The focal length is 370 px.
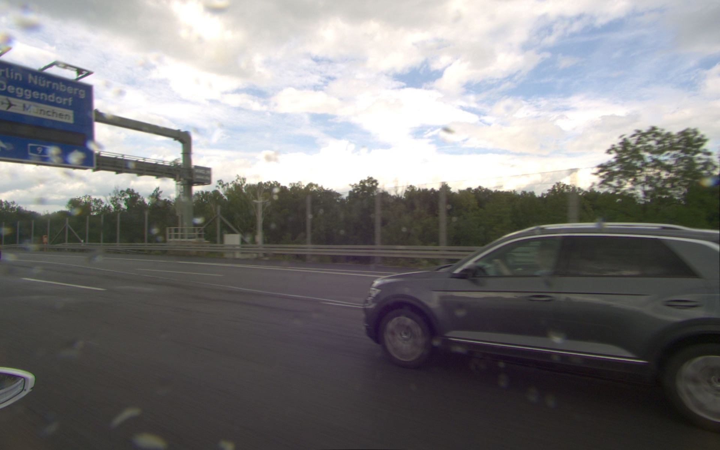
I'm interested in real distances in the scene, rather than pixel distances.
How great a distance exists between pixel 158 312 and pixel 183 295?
1.94m

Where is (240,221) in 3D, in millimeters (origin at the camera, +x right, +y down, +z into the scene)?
(-25975, -2172, 79574)

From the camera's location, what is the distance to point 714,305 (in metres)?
2.71

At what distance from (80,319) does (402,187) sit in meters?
44.2

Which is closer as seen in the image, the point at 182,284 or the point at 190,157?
the point at 182,284

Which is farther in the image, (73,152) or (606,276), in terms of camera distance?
(73,152)

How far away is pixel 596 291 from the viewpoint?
3.13 metres

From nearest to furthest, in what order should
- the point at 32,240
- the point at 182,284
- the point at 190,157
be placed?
the point at 182,284 → the point at 190,157 → the point at 32,240

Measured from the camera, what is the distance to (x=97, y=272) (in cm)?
1524

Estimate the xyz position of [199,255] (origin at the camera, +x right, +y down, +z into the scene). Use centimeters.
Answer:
(-1268, 180, 2900)

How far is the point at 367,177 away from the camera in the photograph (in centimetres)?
5937

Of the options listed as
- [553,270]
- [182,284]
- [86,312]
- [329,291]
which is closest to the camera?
[553,270]

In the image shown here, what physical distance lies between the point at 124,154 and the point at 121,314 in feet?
80.6

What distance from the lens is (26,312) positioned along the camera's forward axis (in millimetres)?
7373

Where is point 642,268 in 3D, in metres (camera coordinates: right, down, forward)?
(2.46, 0.31, 3.21)

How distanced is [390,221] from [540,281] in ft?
176

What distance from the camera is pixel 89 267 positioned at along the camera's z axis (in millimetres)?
17716

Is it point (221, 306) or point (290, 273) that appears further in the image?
point (290, 273)

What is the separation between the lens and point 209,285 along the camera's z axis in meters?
10.9

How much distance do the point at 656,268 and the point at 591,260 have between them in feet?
1.54

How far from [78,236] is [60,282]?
33.4 metres

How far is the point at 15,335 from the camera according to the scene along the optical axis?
5.65 m

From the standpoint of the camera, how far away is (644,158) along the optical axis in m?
41.9
